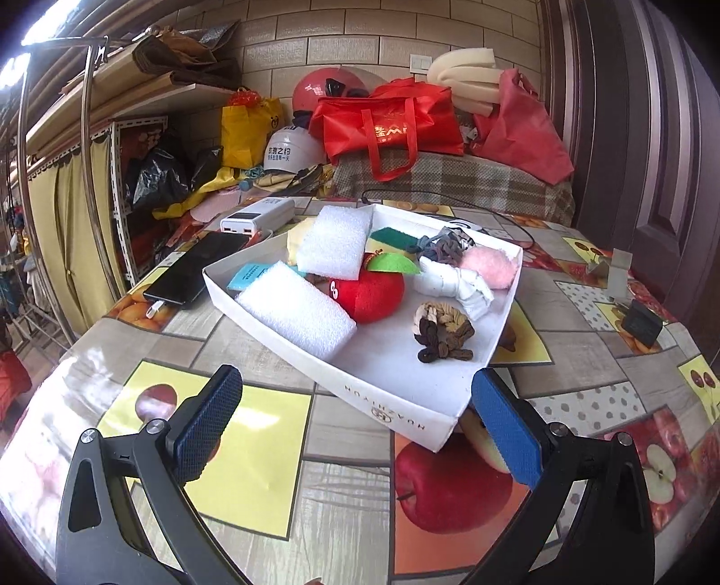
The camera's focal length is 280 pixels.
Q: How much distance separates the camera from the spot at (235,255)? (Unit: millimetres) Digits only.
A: 263
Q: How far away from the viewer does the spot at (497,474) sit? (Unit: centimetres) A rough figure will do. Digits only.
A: 13
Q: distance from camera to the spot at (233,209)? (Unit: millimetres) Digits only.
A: 522
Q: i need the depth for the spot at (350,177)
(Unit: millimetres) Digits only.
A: 709
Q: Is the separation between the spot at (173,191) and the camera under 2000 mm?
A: Yes
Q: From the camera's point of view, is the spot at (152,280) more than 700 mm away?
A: No
